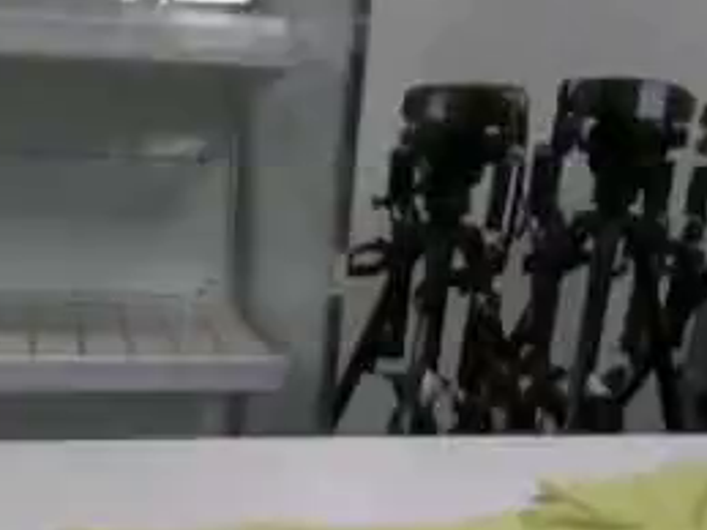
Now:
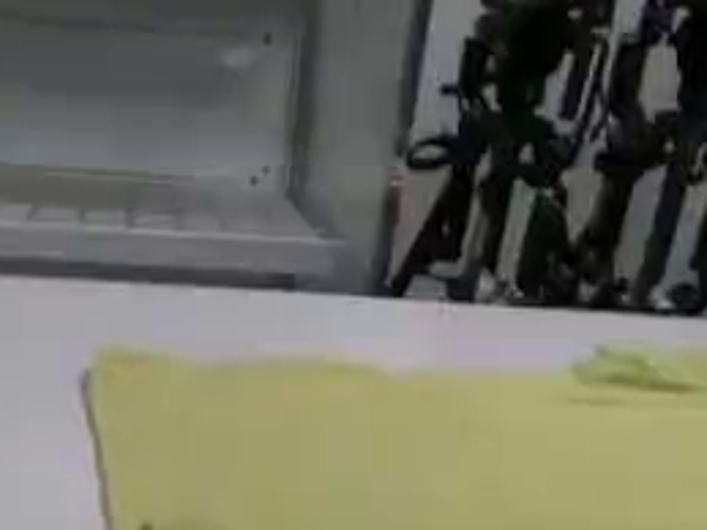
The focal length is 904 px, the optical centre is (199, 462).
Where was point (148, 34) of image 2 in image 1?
[88, 160]
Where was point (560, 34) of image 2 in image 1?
[480, 150]
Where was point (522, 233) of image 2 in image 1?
[460, 335]
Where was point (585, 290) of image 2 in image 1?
[524, 383]
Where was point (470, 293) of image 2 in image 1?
[416, 392]
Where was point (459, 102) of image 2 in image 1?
[391, 212]
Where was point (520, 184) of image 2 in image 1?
[454, 290]
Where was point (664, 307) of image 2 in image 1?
[600, 394]
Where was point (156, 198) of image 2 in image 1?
[105, 317]
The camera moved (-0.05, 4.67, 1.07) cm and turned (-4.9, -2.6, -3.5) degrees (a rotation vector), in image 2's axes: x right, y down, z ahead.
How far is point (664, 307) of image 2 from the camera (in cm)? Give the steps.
Same point in image 1: (600, 394)
Lens distortion: small
Corrected for the turn = (600, 394) rotated by (4.9, 2.6, 3.5) degrees = (660, 340)
Parallax in y = 340 − 307 = 33 px
Pixels from centre = 340 − 462 = -122 px
Depth = (focal length × move down − pixels from centre × move ahead) / parallax = (904 × 4.67 − (-122) × 1.07) / 33 = (4221.68 − (-130.54)) / 33 = 4352.22 / 33 = 131.9 cm
